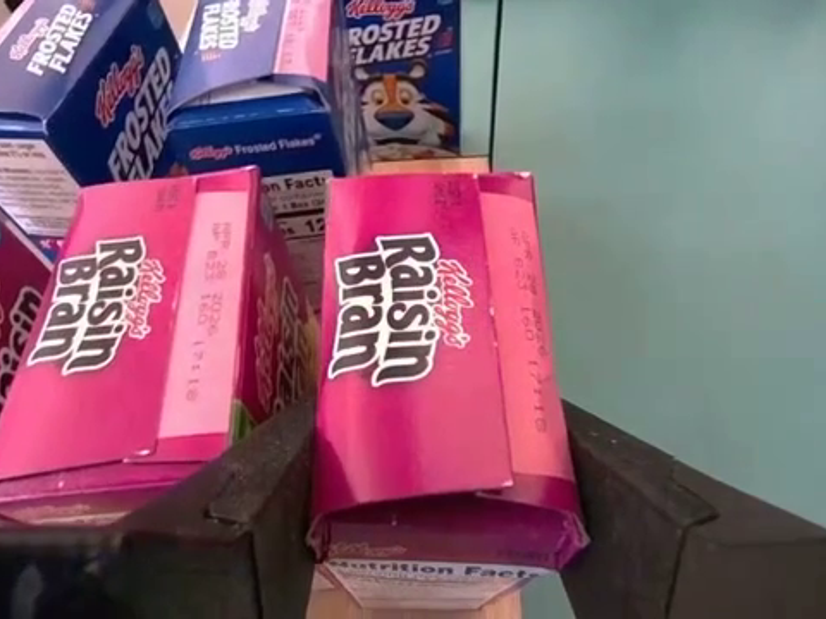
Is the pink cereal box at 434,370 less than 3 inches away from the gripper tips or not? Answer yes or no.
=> Yes.
